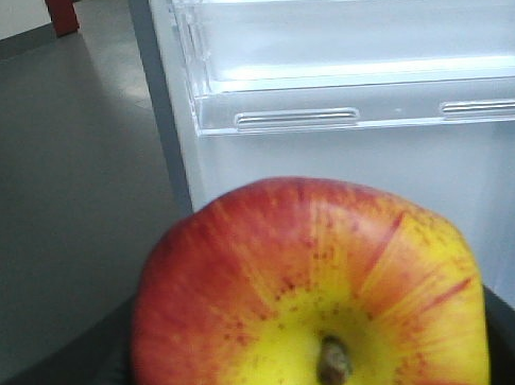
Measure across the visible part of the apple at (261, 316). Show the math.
Physical span ~ 5.8 cm
Edge pixels: (134, 316), (484, 316)
Span in pixels = 484 - 134 = 350 px
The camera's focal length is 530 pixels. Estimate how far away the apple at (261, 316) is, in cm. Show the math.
Distance = focal length * physical span / span in pixels = 530 * 5.8 / 350 = 8.8 cm
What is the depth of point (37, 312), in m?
1.37
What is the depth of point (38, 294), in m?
1.42
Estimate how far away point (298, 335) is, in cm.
8.6
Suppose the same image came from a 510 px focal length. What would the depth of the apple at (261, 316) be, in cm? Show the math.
Distance = focal length * physical span / span in pixels = 510 * 5.8 / 350 = 8.5 cm
